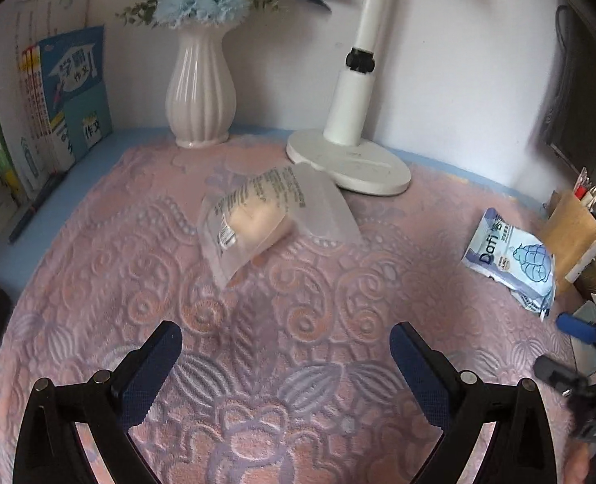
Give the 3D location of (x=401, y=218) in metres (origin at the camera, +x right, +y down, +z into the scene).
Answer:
(0.102, -0.023, 0.234)

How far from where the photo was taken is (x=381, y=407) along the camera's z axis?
0.372 ft

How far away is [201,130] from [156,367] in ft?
0.897

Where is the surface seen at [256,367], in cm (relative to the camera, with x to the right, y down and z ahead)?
(-2.2, 6.7, 12.1)

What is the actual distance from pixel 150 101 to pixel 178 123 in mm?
141

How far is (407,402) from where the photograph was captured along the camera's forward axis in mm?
116

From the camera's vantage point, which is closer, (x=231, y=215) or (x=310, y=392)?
(x=310, y=392)

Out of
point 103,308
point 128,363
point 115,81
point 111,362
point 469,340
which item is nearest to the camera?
point 128,363

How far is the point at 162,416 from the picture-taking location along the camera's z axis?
0.088 metres

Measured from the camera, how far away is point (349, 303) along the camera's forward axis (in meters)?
0.159

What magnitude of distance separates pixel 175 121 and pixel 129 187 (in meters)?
0.108

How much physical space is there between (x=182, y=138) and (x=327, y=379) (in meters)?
0.305

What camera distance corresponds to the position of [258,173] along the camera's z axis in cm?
23.7

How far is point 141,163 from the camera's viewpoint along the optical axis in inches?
9.15

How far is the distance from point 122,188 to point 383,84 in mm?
378

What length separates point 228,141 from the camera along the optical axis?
30.1cm

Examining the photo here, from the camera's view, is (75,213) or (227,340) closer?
(227,340)

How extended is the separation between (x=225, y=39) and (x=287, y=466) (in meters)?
0.443

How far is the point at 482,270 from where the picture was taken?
195mm

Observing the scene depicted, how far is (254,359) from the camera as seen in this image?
0.408 ft

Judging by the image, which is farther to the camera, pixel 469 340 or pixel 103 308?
pixel 469 340

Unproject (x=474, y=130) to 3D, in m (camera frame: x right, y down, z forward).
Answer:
(0.340, -0.215, 0.358)

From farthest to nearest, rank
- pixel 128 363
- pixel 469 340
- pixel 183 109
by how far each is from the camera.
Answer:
1. pixel 183 109
2. pixel 469 340
3. pixel 128 363
